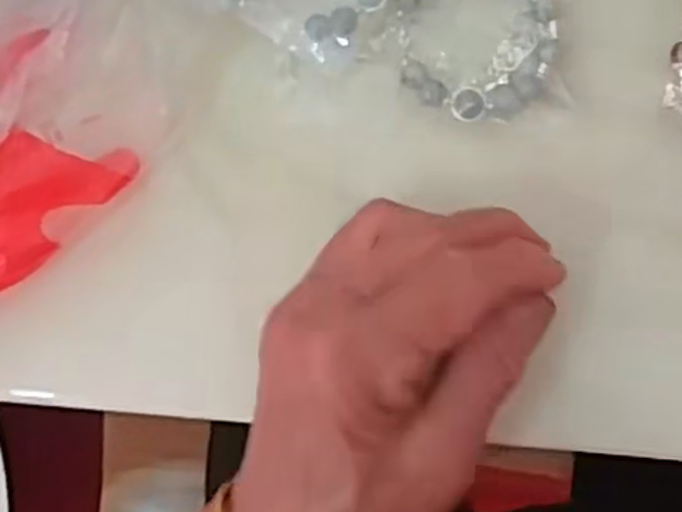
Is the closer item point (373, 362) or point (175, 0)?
point (373, 362)

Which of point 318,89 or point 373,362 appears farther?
point 318,89

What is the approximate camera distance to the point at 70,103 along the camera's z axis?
320mm

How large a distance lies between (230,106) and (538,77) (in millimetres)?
109

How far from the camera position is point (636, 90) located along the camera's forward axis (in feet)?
0.979

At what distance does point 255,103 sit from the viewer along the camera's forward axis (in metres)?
0.313

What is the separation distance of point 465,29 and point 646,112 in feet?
0.231

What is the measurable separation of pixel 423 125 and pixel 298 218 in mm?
56

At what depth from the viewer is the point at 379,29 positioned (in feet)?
0.995

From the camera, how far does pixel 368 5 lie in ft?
0.986

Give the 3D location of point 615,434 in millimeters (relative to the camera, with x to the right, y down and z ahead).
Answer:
(92, 58, 296)

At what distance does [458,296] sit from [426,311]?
0.036ft

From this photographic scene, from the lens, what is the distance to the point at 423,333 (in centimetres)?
24.0

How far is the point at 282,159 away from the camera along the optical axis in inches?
12.45

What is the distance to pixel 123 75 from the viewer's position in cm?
31.4

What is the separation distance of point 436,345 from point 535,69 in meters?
0.114

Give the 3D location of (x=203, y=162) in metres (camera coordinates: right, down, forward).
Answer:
(-0.048, -0.034, 0.316)

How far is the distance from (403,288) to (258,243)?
8.7 centimetres

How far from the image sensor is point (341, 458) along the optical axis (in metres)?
0.244

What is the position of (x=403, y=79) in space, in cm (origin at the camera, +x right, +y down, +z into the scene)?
(2.2, -6.2, 30.5)

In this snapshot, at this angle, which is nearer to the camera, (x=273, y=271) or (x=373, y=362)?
(x=373, y=362)
